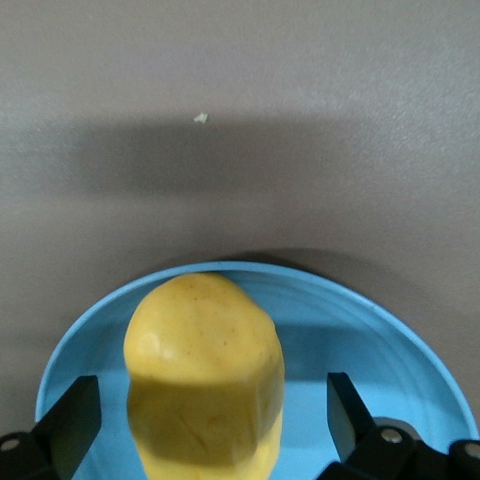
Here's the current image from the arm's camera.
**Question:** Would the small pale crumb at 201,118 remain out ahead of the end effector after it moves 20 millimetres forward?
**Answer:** No

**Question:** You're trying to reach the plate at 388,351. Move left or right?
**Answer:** Right

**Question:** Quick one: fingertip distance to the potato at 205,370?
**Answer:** About 42 millimetres

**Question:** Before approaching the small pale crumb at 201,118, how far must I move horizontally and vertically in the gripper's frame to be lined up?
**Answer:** 5 millimetres left / 110 millimetres up

